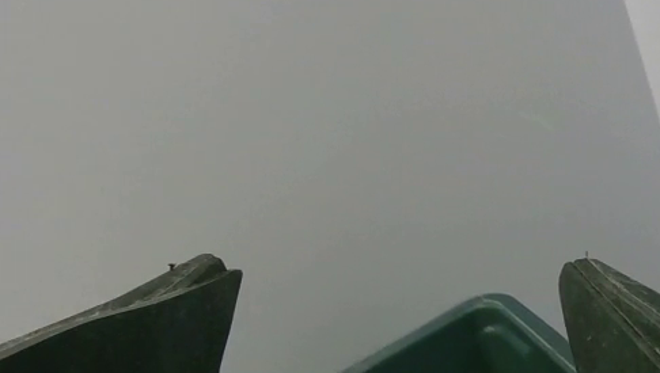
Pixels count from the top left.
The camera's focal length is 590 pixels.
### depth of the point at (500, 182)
408 millimetres.

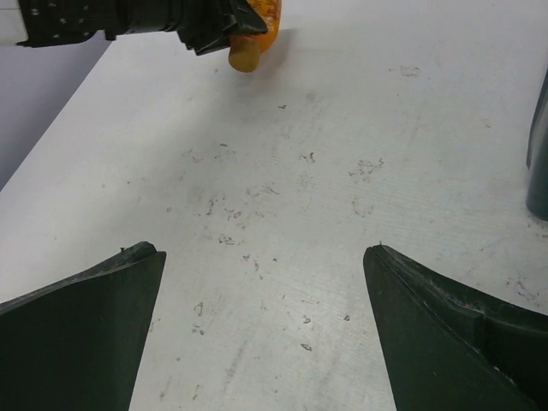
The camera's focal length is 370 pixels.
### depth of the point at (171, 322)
392 millimetres.

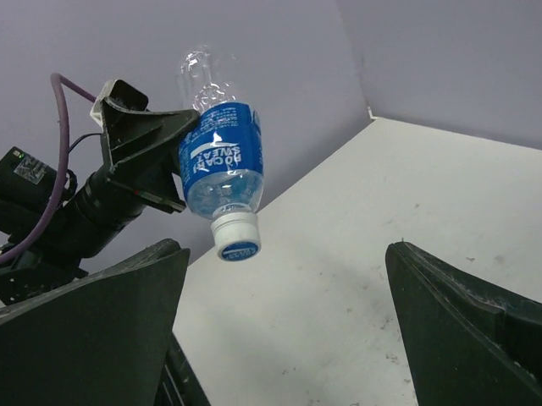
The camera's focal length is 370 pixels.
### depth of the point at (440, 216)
616 millimetres.

